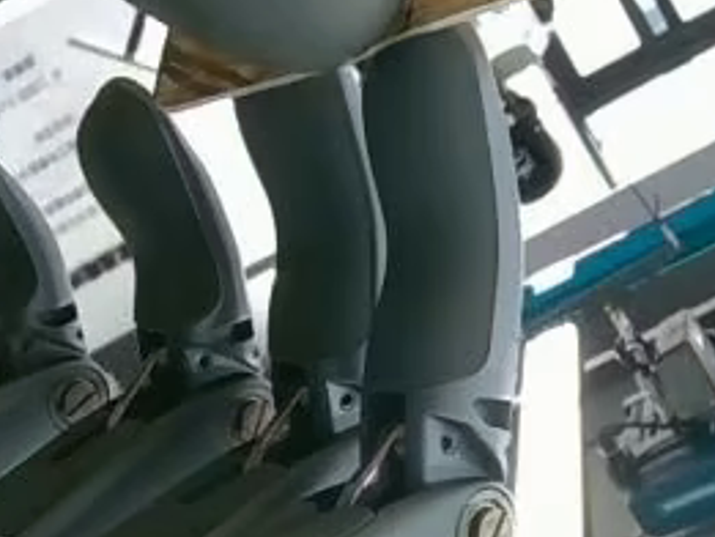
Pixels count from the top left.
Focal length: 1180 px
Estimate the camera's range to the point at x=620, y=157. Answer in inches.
136.4 in
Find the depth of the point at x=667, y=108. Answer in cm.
339.2 cm
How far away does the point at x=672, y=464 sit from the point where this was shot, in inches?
69.5 in
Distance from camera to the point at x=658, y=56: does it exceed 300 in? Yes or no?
no
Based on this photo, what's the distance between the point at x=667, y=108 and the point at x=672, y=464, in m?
1.850 m
